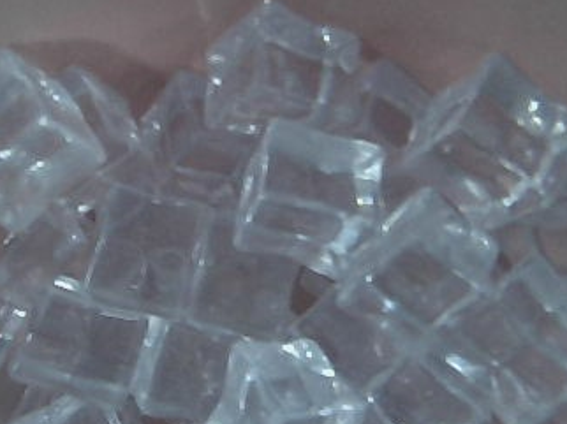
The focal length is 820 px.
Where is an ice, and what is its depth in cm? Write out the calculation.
Position in the image: (312, 183)
Endpoints: (245, 179), (377, 217)
Size in the image = √((377 - 245)² + (217 - 179)²) = 137 px
Real size ≈ 2.7 cm
Depth = focal length · real size / size in the image = 820 · 2.7 / 137 = 16.2 cm
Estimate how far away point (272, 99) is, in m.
0.16
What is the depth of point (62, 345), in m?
0.16
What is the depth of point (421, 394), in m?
0.16
